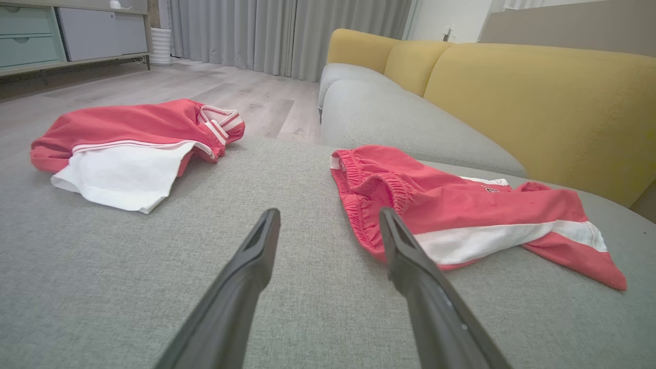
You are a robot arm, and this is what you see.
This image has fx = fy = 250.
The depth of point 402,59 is 210.6 centimeters.
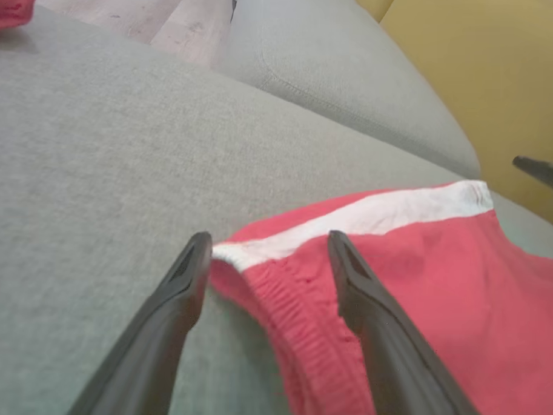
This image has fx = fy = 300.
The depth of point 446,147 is 58.8 centimeters.
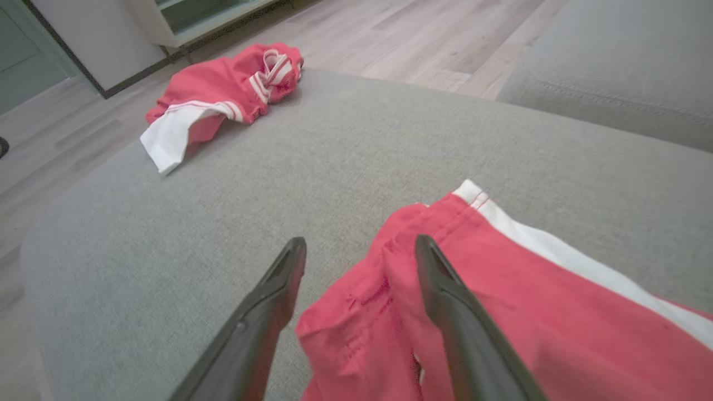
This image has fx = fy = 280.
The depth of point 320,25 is 169.4 centimeters.
